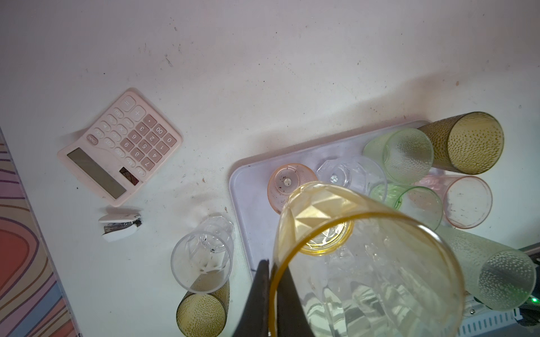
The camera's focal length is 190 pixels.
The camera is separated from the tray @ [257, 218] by 34.2 centimetres.
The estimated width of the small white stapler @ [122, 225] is 3.8 centimetres.
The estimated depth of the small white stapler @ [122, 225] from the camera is 31.8 centimetres.
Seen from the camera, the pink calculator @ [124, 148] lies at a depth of 30.7 centimetres.
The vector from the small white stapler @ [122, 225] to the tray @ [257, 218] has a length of 22.8 centimetres.
